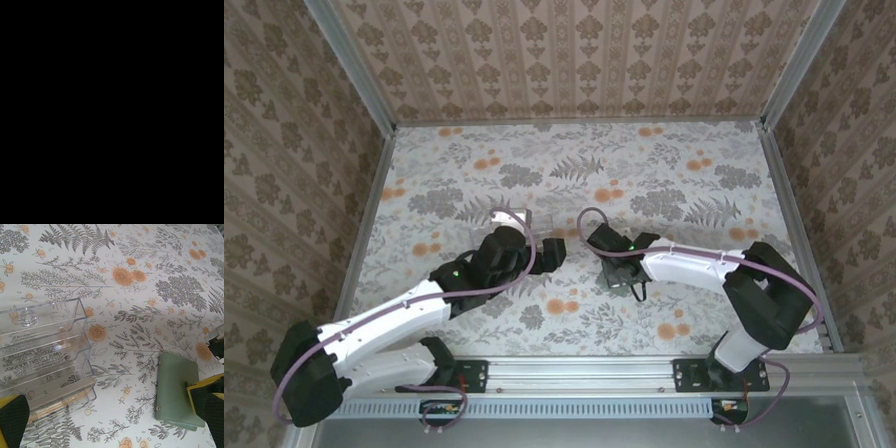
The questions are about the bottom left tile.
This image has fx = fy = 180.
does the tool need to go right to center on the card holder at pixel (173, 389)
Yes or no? yes
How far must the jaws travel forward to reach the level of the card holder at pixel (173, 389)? 14.8 centimeters
